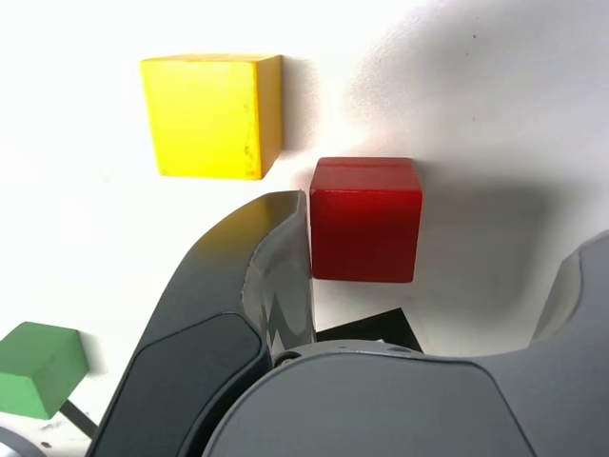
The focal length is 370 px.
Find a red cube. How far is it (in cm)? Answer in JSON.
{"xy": [364, 232], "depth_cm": 13.9}
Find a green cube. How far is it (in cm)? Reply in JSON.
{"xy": [39, 366], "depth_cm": 22.1}
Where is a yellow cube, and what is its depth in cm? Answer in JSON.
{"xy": [210, 115], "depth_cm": 12.6}
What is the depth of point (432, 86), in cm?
14.9
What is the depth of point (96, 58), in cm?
16.2
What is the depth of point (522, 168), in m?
0.160
